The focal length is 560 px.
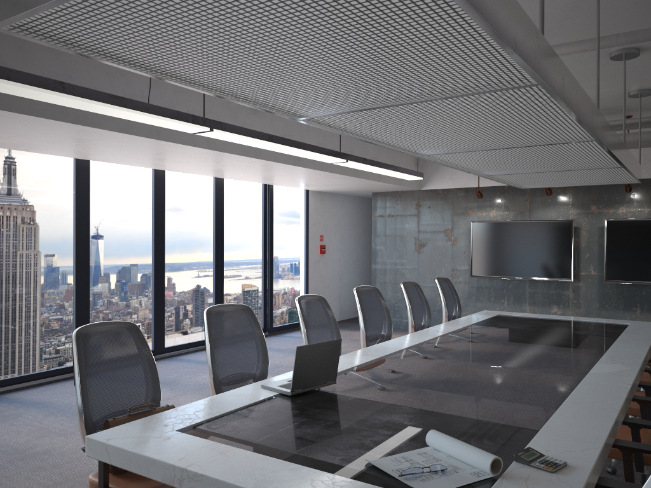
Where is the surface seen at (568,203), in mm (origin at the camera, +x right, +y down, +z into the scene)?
(3795, -630, 8798)

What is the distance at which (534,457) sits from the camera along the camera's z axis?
7.20ft

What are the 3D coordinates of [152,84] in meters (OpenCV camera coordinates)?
(-1.59, -1.46, 5.18)

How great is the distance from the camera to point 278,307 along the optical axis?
9786 millimetres

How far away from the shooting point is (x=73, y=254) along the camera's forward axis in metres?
6.64

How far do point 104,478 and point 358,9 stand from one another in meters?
2.28

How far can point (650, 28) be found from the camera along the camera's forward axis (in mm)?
4185

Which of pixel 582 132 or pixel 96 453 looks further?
pixel 582 132

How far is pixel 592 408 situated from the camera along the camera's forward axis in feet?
9.47

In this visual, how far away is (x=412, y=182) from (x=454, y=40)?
799 cm

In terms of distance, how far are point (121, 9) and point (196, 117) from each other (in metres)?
2.51

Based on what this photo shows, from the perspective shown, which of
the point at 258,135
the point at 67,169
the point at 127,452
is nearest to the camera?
the point at 127,452

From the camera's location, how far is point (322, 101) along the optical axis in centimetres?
287

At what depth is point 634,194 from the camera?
8301 millimetres

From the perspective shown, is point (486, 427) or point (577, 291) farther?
point (577, 291)

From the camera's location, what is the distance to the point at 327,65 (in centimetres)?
227

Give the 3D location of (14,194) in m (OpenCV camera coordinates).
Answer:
(-3.35, -0.53, 6.07)

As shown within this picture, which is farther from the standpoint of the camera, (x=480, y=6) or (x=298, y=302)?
(x=298, y=302)

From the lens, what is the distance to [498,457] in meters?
2.07

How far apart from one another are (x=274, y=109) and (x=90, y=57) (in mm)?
1092

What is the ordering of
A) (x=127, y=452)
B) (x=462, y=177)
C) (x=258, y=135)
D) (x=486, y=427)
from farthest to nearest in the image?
(x=462, y=177) > (x=258, y=135) > (x=486, y=427) > (x=127, y=452)

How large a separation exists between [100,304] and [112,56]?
17.6 feet

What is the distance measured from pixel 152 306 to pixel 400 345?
419 cm
